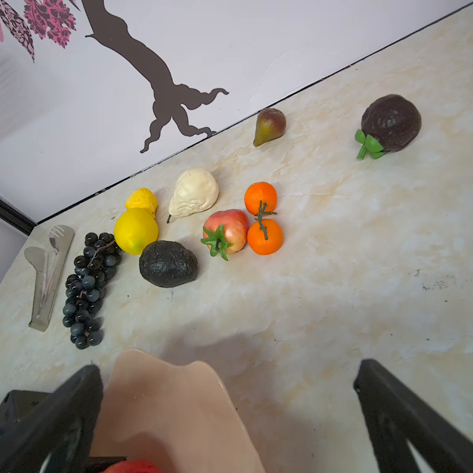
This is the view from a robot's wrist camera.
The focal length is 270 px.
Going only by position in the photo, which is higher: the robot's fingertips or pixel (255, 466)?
the robot's fingertips
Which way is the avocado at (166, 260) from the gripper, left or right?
left
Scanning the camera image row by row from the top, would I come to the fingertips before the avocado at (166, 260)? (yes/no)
no
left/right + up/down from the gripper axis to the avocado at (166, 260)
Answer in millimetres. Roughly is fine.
75 mm to the left, then 103 mm down
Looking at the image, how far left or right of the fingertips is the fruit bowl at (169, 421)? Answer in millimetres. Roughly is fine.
52 mm to the left
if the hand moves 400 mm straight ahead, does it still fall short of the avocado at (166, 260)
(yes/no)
no
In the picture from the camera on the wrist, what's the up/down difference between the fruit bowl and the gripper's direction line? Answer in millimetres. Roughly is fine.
176 mm down
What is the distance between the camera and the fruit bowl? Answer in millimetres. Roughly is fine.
246 mm
